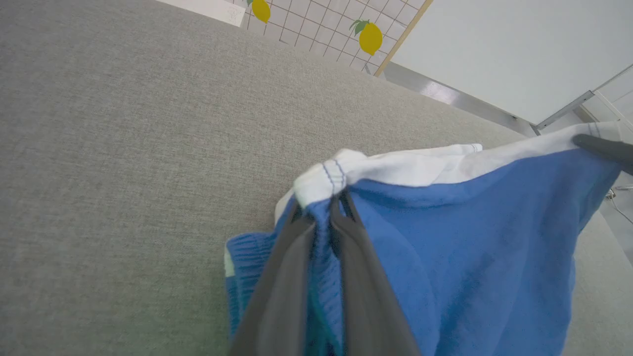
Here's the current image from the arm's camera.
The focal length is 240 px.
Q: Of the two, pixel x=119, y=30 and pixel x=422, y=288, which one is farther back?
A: Pixel x=119, y=30.
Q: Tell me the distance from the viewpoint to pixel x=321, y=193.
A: 95 mm.
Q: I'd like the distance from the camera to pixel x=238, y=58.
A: 225 mm.
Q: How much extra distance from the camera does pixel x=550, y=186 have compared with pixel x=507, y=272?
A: 41 mm.
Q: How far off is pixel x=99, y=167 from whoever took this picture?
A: 129 mm.
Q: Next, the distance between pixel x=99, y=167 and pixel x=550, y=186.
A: 347 mm.
